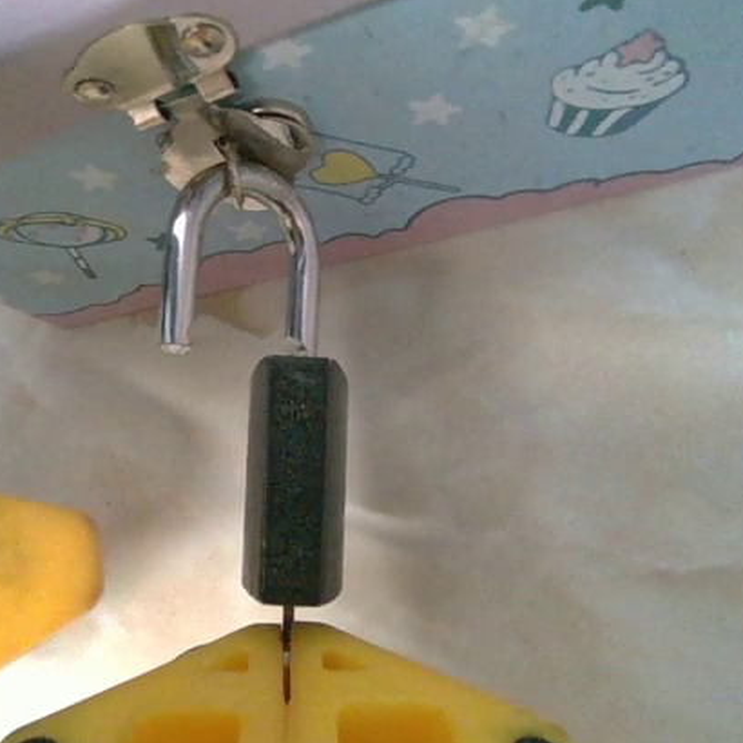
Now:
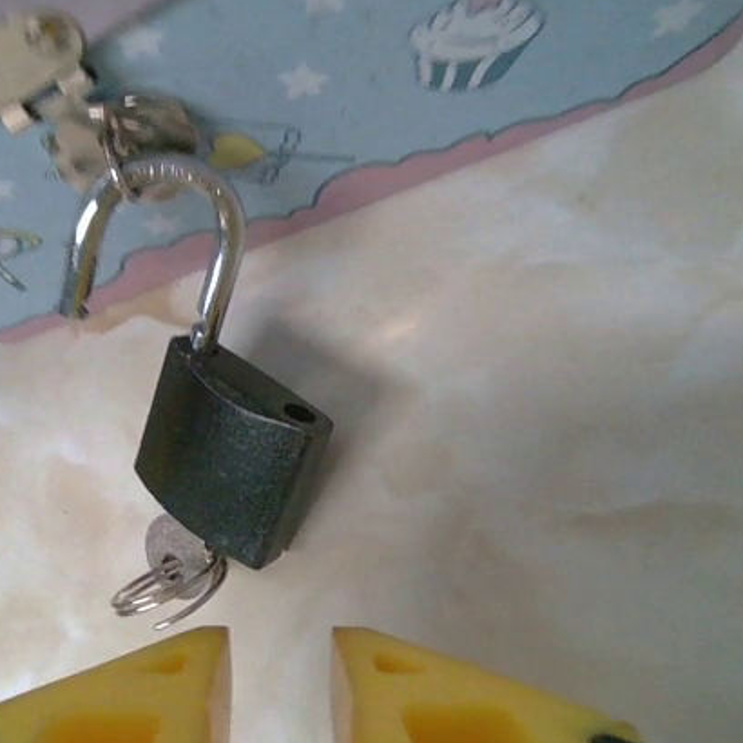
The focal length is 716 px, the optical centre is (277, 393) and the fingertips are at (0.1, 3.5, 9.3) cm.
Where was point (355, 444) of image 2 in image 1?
[424, 472]
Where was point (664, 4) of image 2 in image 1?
out of view
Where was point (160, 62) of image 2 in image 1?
[298, 76]
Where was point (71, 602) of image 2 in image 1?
[108, 597]
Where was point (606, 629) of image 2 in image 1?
[672, 685]
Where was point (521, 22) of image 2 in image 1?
[665, 79]
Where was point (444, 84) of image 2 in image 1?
[571, 128]
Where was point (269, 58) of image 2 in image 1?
[407, 85]
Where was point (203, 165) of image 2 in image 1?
[309, 179]
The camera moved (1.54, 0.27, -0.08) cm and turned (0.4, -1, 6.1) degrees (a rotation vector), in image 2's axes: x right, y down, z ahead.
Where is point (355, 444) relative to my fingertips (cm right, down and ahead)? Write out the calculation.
Same point in image 1: (424, 472)
Lens distortion: small
With the camera's turn undone = (424, 472) rotated by (-0.4, 1, -6.1) degrees = (445, 461)
Disparity in x = 445 - 355 = 90 px
Pixels from centre = 445 - 277 = 168 px
Depth = (focal length × move right - pixels from centre × move ahead) / disparity = (716 × 1.54 - 168 × (-0.08)) / 90 = (1102.64 - (-13.44)) / 90 = 1116.08 / 90 = 12.4 cm
Right of the camera = (x - centre x) × depth / focal length = (355 - 277) × 12.4 / 716 = 1.4 cm
Down from the camera = (y - centre y) × depth / focal length = (444 - 393) × 12.4 / 716 = 0.9 cm
Offset = (right, down, depth) - fingertips = (1.4, 0.9, 12.4) - (0.1, 3.5, 9.3) = (1.3, -2.6, 3.1) cm
Is that point where the fingertips would close? no
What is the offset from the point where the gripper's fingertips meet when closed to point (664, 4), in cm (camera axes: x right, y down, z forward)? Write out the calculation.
Same point in image 1: out of view, so can't triangulate
Depth ≈ 9.1 cm
Right of the camera = (x - centre x) × depth / focal length = (664 - 277) × 9.1 / 716 = 4.9 cm
Down from the camera = (y - centre y) × depth / focal length = (4 - 393) × 9.1 / 716 = -4.9 cm
Offset = (right, down, depth) - fingertips = (4.9, -4.9, 9.1) - (0.1, 3.5, 9.3) = (4.8, -8.4, -0.2) cm
Is that point where the fingertips would close? no
